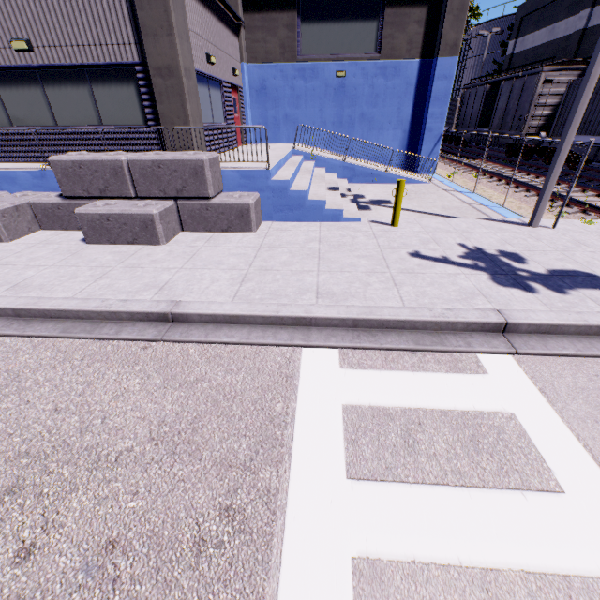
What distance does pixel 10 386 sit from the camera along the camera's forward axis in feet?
12.2

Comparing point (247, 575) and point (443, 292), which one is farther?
point (443, 292)

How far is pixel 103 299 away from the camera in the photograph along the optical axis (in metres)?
4.95

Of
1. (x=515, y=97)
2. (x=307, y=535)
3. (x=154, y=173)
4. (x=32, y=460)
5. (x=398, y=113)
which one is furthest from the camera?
(x=515, y=97)

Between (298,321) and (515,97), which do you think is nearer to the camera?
(298,321)

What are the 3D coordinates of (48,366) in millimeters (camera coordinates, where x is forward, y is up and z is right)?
(4027, -887, -3379)

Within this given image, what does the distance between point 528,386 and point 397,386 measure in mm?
1576

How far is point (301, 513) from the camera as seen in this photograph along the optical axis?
8.16ft

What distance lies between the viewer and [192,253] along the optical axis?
263 inches

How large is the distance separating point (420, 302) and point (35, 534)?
504 cm

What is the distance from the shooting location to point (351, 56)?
47.4ft

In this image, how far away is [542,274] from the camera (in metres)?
5.61

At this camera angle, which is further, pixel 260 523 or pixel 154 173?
pixel 154 173

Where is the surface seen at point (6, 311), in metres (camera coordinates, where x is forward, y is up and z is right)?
(4.86, -0.19, -4.76)

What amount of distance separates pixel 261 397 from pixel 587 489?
3139 mm

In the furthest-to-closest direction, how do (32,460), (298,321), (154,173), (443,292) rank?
1. (154,173)
2. (443,292)
3. (298,321)
4. (32,460)

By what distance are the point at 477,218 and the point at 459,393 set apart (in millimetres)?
7011

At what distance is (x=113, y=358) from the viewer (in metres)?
4.14

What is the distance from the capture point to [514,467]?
2.79 metres

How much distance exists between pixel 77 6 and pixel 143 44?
1889 millimetres

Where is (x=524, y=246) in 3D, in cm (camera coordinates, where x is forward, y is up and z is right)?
(684, 123, 512)

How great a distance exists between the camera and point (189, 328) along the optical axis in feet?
15.1

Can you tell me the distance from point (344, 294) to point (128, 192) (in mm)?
6233
